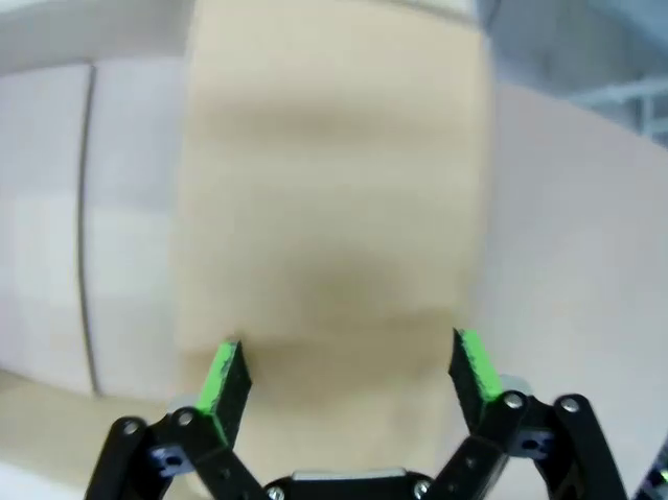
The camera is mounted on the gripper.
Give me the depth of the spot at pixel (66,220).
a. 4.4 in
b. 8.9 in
b.

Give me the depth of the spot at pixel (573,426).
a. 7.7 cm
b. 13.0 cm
a.

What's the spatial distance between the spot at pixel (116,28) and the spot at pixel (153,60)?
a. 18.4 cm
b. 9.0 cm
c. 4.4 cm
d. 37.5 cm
c.

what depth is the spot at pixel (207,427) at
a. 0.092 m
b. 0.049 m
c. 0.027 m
a.

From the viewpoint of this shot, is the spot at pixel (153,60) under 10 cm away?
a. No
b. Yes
a.

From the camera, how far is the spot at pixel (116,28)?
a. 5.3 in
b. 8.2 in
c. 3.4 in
b.

